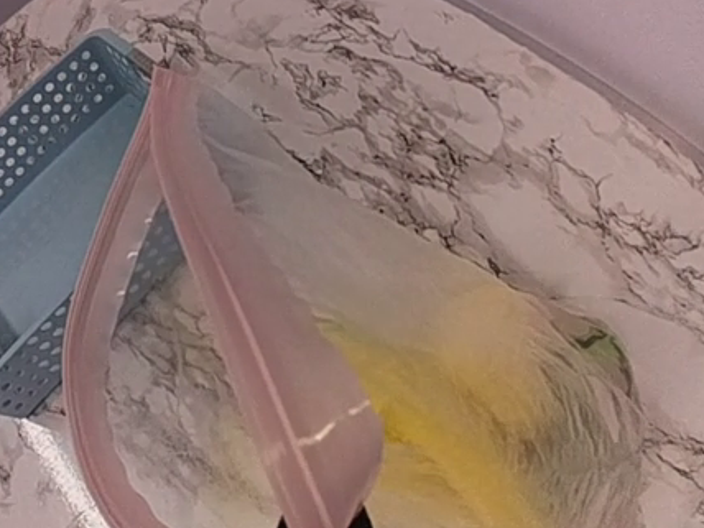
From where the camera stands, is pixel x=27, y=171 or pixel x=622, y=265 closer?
Pixel x=622, y=265
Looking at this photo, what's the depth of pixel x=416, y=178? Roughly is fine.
17 inches
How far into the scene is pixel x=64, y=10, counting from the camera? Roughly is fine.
24 inches
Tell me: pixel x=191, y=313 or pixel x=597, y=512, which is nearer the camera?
Pixel x=597, y=512
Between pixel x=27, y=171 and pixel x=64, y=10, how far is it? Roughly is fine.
10 inches
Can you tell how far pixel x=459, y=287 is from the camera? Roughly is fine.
16 inches
